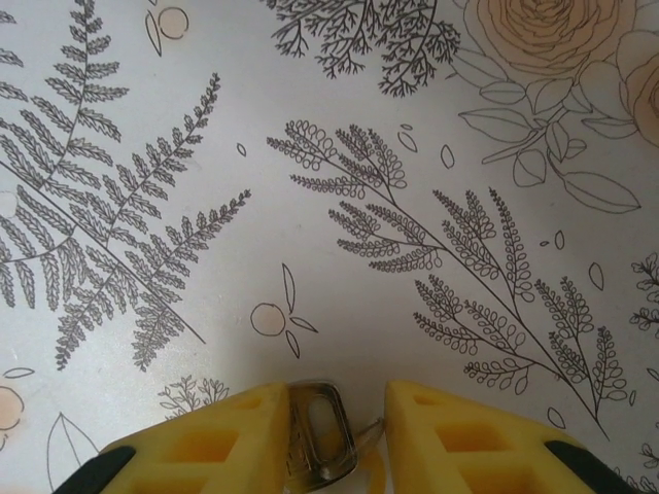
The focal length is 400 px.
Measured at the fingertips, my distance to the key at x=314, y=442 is 0.5 inches.
